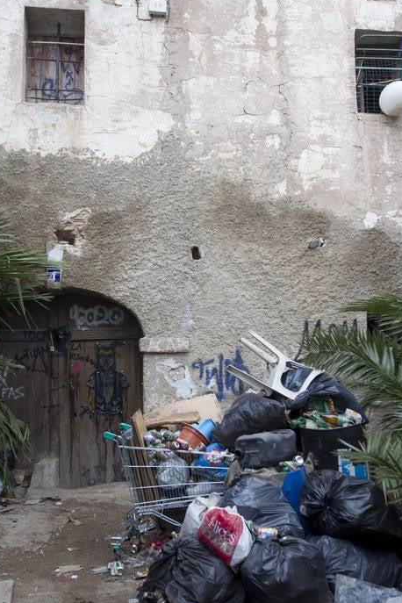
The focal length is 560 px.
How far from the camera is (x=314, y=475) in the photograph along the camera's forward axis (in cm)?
341

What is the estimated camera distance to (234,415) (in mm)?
4210

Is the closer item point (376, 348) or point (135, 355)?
point (376, 348)

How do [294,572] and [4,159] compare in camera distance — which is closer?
[294,572]

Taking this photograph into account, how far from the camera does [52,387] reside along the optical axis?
6.21 m

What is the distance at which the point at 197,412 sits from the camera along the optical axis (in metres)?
5.22

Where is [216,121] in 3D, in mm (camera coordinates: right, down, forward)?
(168, -1995, 6343)

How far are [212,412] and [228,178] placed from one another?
2.61 metres

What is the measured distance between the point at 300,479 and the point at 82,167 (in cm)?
400

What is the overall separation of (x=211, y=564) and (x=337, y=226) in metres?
4.51

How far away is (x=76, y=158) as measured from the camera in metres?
6.02

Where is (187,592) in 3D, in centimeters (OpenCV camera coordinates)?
(-6, 136, 259)

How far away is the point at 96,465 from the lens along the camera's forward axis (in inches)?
243

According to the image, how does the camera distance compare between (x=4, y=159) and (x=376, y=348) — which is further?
(x=4, y=159)

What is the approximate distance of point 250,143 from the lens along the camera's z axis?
638 centimetres

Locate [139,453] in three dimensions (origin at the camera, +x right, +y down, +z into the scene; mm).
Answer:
(-436, 1068, 3931)

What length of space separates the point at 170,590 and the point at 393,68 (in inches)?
254

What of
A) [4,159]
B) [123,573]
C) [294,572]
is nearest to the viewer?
[294,572]

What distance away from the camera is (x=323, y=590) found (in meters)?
2.71

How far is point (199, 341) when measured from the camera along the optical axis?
19.7 feet

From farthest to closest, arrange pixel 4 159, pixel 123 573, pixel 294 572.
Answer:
1. pixel 4 159
2. pixel 123 573
3. pixel 294 572

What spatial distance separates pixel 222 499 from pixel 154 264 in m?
3.15

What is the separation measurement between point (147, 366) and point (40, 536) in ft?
6.64
